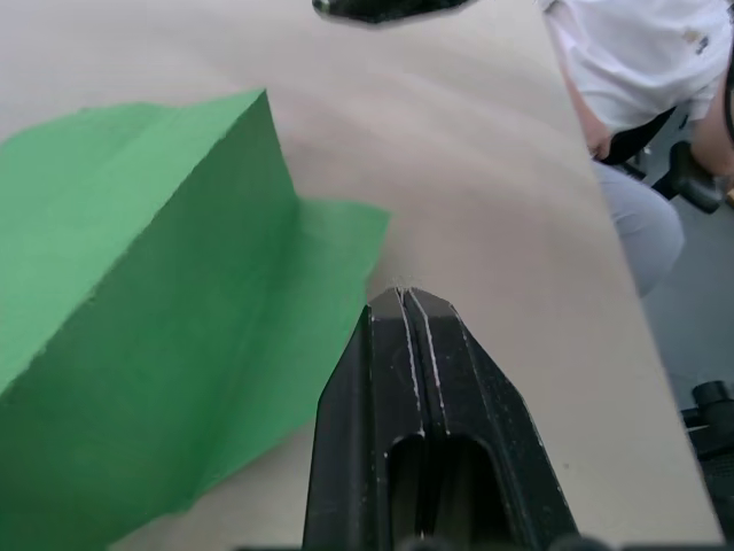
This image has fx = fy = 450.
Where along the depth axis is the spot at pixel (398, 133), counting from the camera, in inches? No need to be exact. 9
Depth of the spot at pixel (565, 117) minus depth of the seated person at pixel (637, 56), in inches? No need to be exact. -20
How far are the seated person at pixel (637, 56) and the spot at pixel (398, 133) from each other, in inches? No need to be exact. 33
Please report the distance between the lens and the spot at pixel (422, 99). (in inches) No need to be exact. 11
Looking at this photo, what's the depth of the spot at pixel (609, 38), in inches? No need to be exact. 33
